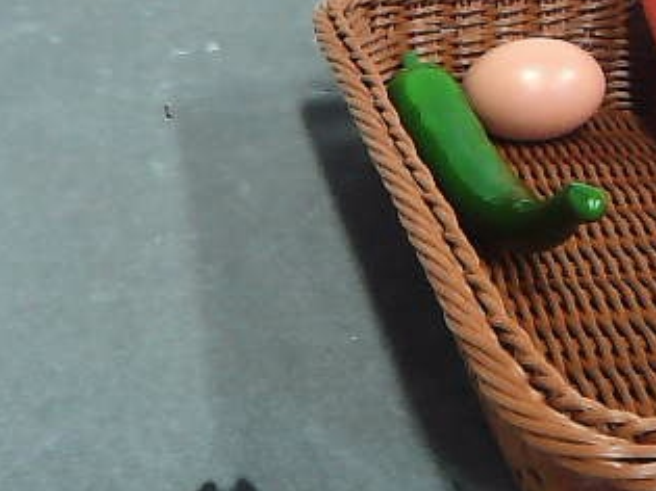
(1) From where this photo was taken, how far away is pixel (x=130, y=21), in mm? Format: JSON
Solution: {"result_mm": 567}
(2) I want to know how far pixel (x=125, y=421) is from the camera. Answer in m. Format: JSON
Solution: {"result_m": 0.289}
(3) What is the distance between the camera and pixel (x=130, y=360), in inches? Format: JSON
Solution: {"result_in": 12.3}
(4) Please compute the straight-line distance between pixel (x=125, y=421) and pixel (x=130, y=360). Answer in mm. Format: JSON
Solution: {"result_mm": 29}
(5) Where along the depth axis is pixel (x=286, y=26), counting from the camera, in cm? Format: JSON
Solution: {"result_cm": 57.1}
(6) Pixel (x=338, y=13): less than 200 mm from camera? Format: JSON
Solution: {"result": false}
